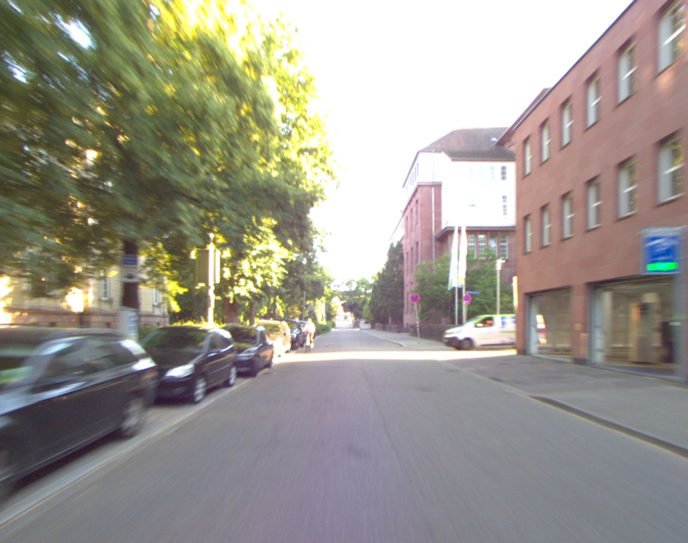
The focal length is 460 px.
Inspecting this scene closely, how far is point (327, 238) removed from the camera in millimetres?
31406

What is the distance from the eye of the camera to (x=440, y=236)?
42.8 metres

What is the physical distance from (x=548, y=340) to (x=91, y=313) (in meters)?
30.3

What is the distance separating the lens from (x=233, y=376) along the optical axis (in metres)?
11.1

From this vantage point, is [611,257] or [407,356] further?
[407,356]

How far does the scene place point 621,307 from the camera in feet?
61.0

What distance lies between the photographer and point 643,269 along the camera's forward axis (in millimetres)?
9424

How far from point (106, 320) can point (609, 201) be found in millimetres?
34577

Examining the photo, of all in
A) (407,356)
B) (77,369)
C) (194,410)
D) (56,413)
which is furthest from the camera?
(407,356)

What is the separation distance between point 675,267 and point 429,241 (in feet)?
115

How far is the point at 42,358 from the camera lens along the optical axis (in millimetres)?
4559

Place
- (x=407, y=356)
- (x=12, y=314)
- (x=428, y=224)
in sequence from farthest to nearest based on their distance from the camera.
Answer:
(x=428, y=224), (x=12, y=314), (x=407, y=356)

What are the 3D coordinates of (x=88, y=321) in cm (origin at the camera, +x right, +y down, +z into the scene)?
(-1852, 378, 3289)

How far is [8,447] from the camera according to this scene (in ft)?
11.8

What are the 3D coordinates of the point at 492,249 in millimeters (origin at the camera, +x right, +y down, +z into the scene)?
(13074, -1747, 40636)

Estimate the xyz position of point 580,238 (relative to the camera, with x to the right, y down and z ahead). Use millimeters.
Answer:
(7165, -941, 14085)

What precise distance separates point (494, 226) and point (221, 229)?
105 feet

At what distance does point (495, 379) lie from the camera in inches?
505

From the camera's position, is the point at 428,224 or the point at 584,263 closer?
the point at 584,263

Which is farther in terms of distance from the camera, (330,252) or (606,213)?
(330,252)

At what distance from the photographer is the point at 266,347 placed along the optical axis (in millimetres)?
14196

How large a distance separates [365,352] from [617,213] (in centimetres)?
1397

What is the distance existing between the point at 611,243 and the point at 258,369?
10.4 metres
